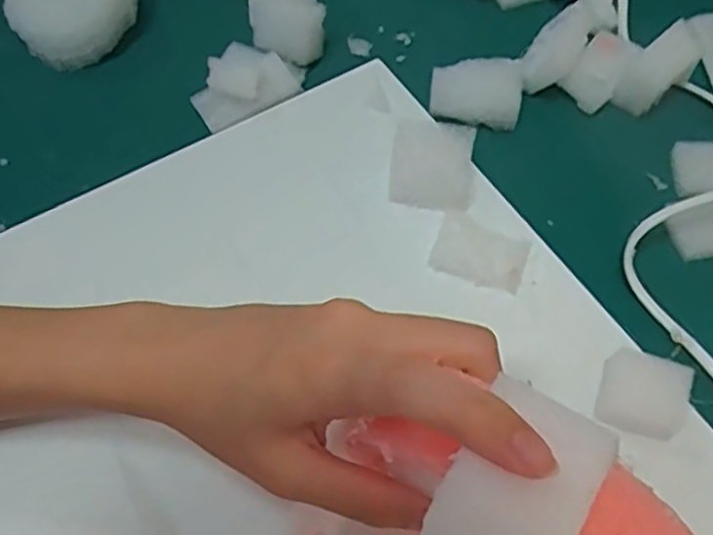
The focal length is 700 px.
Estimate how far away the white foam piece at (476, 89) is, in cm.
37.1
